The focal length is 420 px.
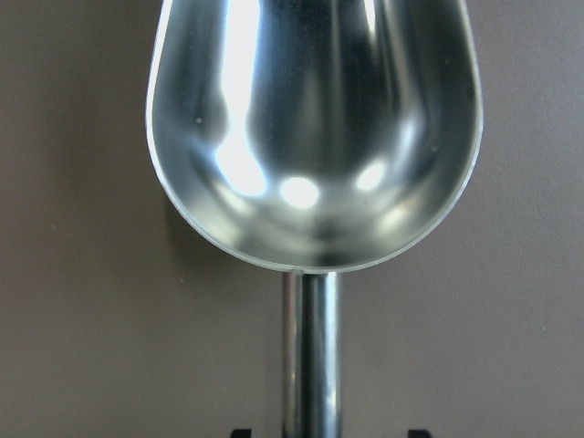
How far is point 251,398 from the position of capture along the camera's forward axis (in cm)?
17.8

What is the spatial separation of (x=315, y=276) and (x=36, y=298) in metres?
0.126

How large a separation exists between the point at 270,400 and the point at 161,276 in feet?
0.228

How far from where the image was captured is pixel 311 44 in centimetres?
14.2

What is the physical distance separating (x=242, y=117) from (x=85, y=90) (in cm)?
7.2

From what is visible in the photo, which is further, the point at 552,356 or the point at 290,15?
the point at 552,356

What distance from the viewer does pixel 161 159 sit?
11.4cm

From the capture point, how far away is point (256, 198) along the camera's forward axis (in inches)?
5.25

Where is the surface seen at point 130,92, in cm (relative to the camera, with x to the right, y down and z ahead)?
(-6.3, -4.9, 16.4)

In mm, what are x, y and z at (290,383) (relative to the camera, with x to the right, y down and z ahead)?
(-1, 51, 129)

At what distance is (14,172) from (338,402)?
15.1 cm

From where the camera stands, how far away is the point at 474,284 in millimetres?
172

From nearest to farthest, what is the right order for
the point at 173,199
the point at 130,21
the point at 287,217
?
the point at 173,199 < the point at 287,217 < the point at 130,21

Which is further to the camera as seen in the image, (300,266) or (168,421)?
(168,421)

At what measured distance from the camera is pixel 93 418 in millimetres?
180

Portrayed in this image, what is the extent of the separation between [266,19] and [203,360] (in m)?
0.134

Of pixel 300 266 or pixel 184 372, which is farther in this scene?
pixel 184 372

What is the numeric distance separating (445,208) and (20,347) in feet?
0.580

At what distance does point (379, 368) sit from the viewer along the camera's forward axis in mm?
177

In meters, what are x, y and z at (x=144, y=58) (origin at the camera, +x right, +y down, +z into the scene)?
(-0.057, -0.061, 0.162)

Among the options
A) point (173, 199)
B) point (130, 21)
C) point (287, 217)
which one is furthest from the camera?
point (130, 21)

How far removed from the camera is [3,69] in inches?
6.42

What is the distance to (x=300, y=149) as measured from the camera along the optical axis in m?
0.141
